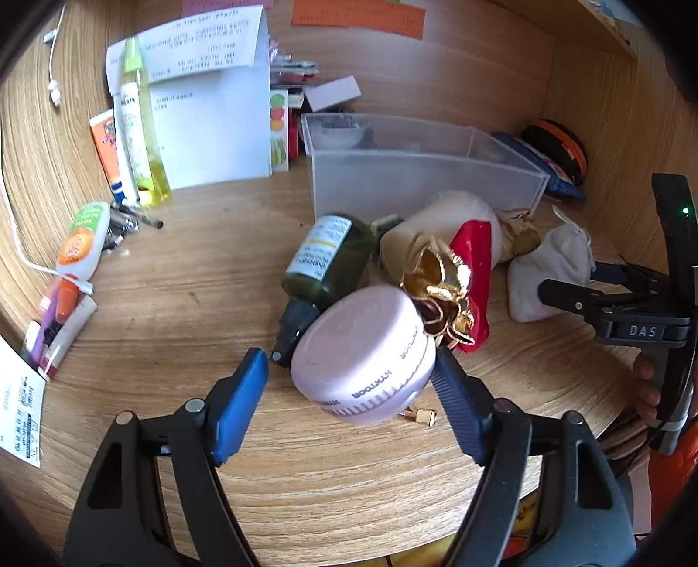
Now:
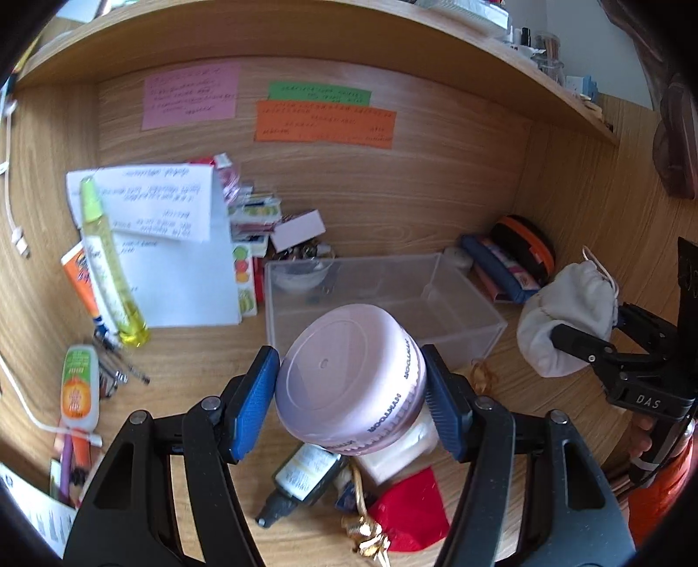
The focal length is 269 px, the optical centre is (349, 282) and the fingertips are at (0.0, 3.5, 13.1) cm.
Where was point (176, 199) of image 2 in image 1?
[224, 34]
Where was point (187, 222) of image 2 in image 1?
[231, 51]
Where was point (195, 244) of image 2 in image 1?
[233, 85]
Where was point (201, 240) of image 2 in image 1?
[242, 73]
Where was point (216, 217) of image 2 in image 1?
[257, 60]
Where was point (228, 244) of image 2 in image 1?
[266, 90]
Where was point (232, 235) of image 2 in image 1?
[270, 83]
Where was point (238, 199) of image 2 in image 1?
[277, 61]
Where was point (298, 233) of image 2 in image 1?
[335, 95]
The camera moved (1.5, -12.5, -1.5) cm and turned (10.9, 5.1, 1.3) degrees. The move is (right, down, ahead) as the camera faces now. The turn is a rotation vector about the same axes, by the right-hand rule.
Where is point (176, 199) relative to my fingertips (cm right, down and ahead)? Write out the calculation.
In image 1: (224, 34)
Lens distortion: too large to triangulate
Depth ≈ 19.1 cm
Right of the camera ≈ -15.0 cm
Down from the camera ≈ -7.2 cm
Offset = (right, down, depth) - fingertips = (-15.0, -7.2, 19.1) - (0.0, 3.5, 13.1) = (-15.0, -10.7, 6.0) cm
Is that point where the fingertips would close? no
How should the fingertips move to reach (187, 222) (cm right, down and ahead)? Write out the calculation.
In image 1: (231, 51)
Lens distortion: too large to triangulate
Depth ≈ 20.2 cm
Right of the camera ≈ -14.3 cm
Down from the camera ≈ -5.3 cm
Offset = (right, down, depth) - fingertips = (-14.3, -5.3, 20.2) - (0.0, 3.5, 13.1) = (-14.3, -8.8, 7.1) cm
Is that point where the fingertips would close? no
